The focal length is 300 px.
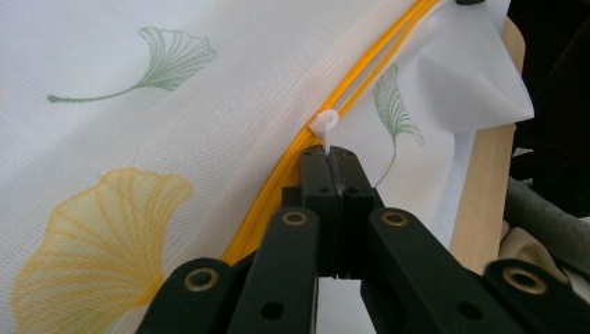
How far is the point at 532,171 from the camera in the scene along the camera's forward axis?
3.717 feet

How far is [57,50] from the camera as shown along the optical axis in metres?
0.111

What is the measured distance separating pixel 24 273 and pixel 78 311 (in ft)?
0.064

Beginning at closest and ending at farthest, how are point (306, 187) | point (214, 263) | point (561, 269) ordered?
point (214, 263) → point (306, 187) → point (561, 269)

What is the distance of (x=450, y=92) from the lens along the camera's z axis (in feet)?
0.625

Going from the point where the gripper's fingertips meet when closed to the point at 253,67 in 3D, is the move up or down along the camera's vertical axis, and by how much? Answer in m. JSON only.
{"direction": "up", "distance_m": 0.046}

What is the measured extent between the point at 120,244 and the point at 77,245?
0.012 meters

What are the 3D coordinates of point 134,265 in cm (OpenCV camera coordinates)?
(-5.6, 3.4, 10.4)

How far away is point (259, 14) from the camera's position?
0.154 m

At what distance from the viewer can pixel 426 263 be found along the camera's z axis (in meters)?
0.056

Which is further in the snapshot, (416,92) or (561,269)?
(561,269)

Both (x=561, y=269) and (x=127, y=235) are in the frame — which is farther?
(x=561, y=269)

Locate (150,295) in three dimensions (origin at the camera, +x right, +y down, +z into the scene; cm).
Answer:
(-5.0, 4.5, 10.4)

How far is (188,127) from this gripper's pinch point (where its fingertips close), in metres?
0.056

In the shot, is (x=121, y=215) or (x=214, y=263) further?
(x=121, y=215)

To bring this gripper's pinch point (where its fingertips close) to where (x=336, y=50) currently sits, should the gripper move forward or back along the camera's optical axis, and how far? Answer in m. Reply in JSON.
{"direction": "forward", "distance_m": 0.040}

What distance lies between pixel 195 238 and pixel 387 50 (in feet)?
0.475

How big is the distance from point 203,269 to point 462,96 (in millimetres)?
188

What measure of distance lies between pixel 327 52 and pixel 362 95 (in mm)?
33

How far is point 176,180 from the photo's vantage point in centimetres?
11.3

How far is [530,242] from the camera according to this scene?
0.885 feet

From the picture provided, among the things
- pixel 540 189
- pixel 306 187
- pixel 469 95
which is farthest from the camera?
pixel 540 189

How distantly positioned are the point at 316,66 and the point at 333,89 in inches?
0.53

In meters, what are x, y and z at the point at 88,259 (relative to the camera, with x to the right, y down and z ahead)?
(-0.068, 0.031, 0.099)

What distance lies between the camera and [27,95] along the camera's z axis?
0.103 metres

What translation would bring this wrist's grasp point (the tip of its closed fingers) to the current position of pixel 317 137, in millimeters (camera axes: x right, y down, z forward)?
(0, -15, 15)

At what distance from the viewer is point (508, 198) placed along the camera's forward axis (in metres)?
0.317
